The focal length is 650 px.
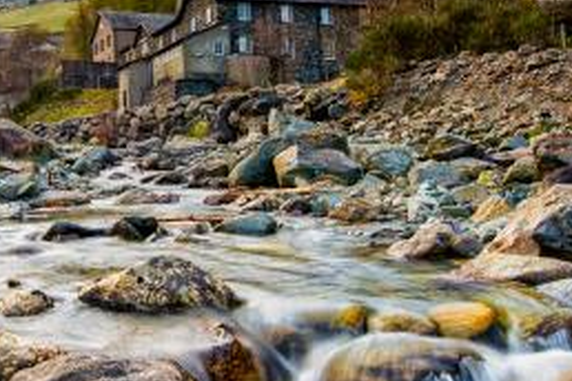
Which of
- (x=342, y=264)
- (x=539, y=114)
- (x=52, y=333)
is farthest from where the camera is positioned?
(x=539, y=114)

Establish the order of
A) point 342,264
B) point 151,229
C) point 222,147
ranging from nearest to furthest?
1. point 342,264
2. point 151,229
3. point 222,147

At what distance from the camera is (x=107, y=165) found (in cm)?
2671

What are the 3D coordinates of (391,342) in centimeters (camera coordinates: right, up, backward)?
(90, -138, -649)

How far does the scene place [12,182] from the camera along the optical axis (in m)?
17.0

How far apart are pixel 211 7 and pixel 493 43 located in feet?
77.4

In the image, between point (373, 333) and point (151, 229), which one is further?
point (151, 229)

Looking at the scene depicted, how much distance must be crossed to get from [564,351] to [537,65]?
17551mm

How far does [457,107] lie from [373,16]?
2298 cm

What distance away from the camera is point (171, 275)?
7341 mm

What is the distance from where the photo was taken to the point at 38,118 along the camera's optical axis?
51.0 m

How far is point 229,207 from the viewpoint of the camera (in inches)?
625

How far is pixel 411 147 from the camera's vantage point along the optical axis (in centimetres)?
2135

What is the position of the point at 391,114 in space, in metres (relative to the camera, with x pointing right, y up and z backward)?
(3.77, 2.95, -25.96)

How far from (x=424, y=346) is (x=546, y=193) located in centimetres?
454

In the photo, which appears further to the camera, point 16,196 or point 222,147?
point 222,147

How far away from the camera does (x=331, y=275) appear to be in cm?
917

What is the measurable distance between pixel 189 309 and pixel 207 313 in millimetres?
221

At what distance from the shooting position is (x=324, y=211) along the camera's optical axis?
14.1 metres

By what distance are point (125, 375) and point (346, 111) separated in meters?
24.0

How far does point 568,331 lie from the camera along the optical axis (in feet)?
23.1

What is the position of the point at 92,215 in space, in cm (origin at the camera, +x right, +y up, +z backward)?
(-437, -59, -1427)

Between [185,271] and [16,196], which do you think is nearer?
[185,271]
